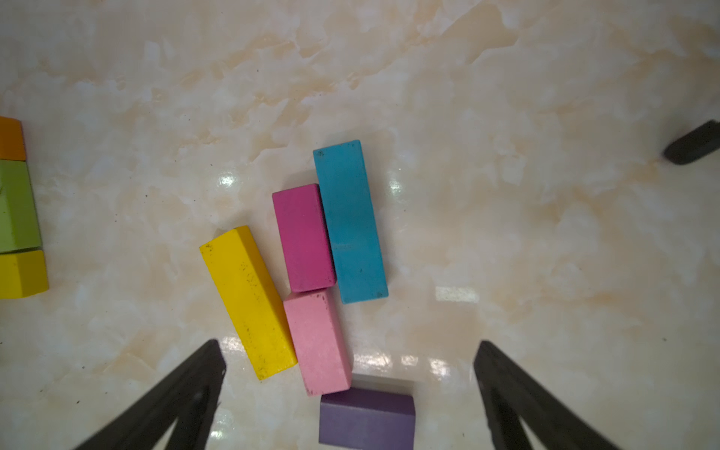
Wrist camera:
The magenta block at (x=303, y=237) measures 0.030 metres across.
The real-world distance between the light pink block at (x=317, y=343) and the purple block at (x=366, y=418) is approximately 0.054 metres.
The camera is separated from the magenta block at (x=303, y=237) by 0.156 metres.
